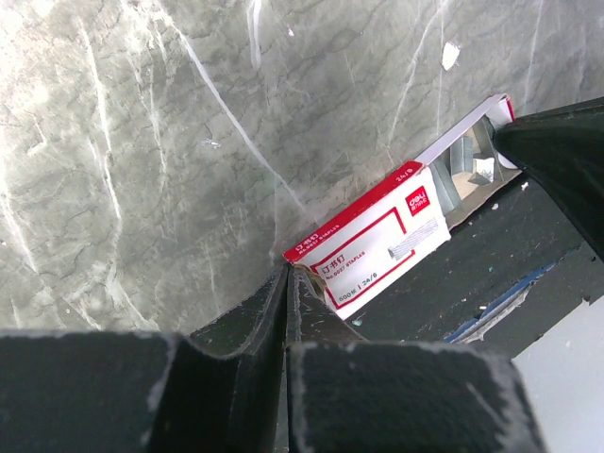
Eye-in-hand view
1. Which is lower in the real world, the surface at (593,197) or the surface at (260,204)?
It's the surface at (260,204).
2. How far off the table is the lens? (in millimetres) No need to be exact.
It's 129 mm up.
